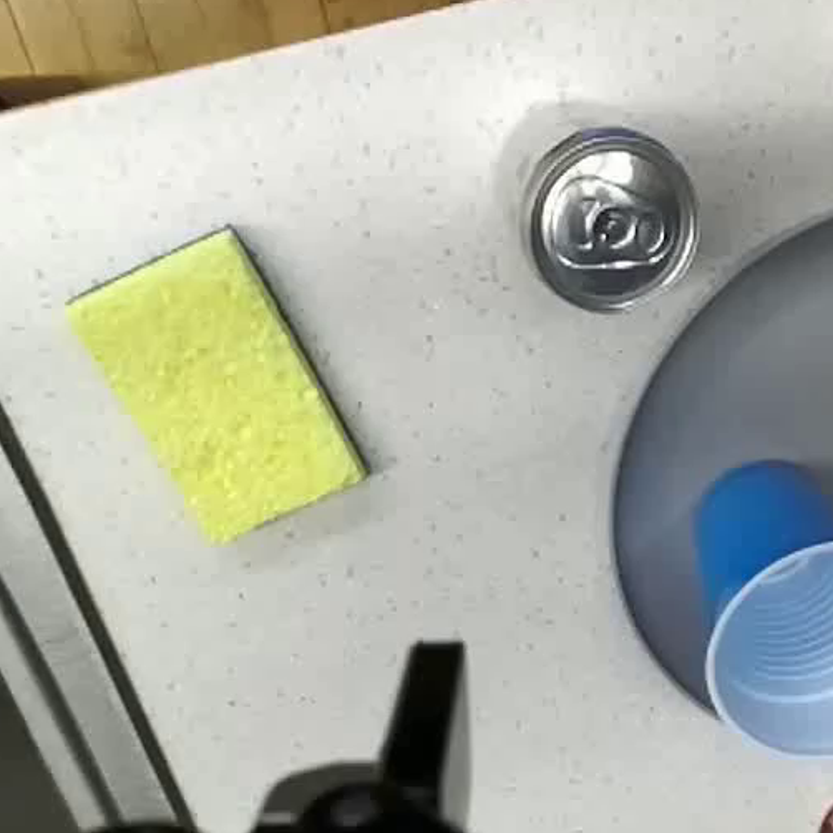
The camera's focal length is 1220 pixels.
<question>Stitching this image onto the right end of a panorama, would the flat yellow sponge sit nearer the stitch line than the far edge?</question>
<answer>yes</answer>
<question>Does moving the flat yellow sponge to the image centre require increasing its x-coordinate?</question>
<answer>yes</answer>
